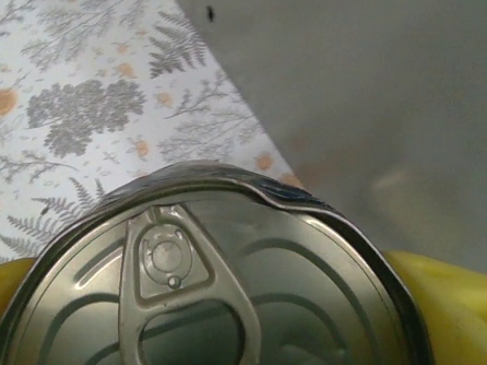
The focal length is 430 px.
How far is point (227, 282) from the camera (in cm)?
7.0
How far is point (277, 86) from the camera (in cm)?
38.9
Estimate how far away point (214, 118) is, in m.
0.484
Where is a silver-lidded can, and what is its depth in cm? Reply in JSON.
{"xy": [209, 271], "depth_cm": 7.0}
